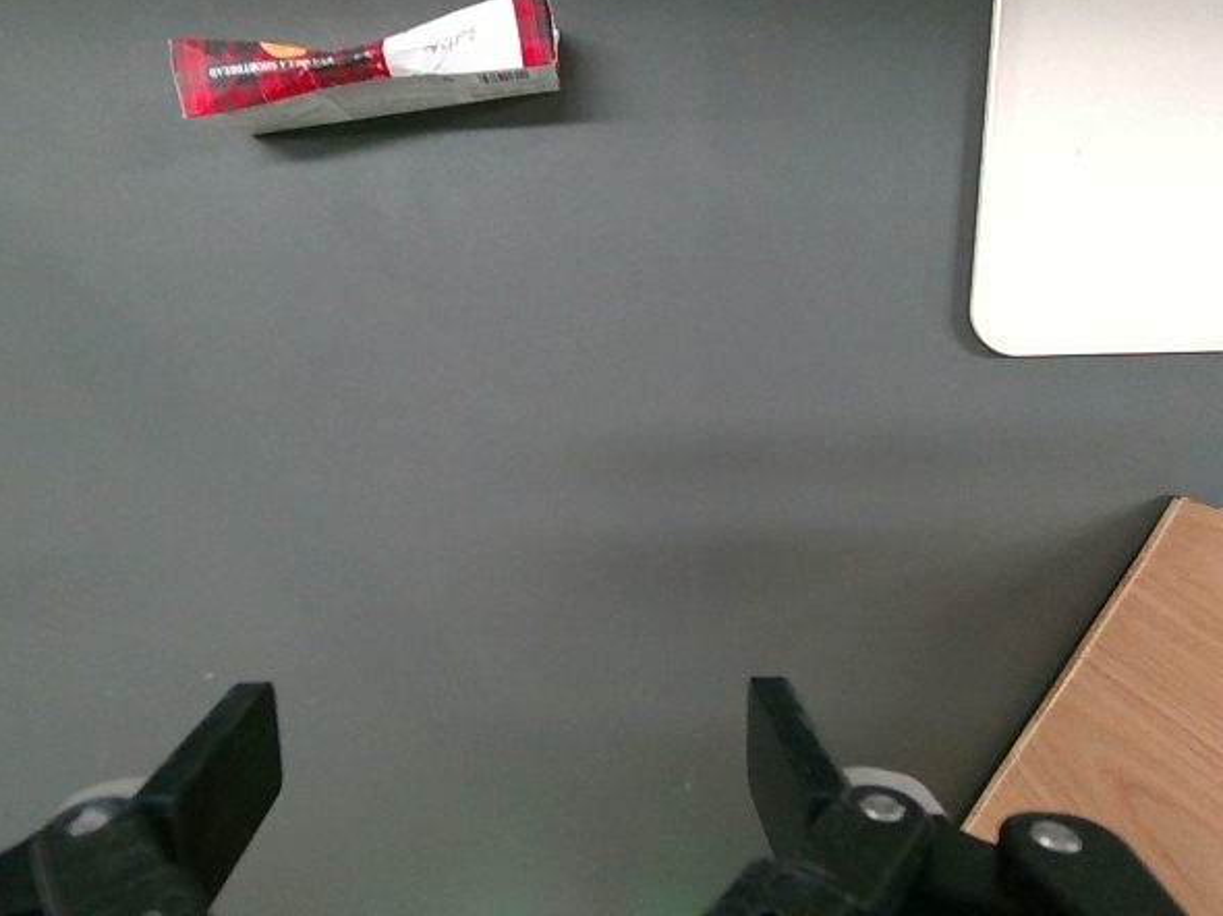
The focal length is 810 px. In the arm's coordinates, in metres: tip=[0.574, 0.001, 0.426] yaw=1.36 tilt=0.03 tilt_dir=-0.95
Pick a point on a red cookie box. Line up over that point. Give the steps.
Red cookie box: pixel (363, 65)
Where the gripper would land: (557, 391)
Offset right in the picture ≈ -0.100 m
Offset up in the picture ≈ 0.196 m
Picture right, in the arm's axes = (cos(yaw), sin(yaw)) = (cos(1.36), sin(1.36)) = (0.209, 0.978)
Picture up, in the arm's axes = (-sin(yaw), cos(yaw)) = (-0.978, 0.209)
Move = offset right × picture right + offset up × picture up = -0.100 × (0.209, 0.978) + 0.196 × (-0.978, 0.209) = (-0.213, -0.057) m
Target = tip + move = (0.574, 0.001) + (-0.213, -0.057) = (0.361, -0.056) m
Distance to move = √((-0.213)² + (-0.057)²) = 0.220 m
Lined up to begin with (within 0.02 m)? 0.220 ≥ 0.02, so no
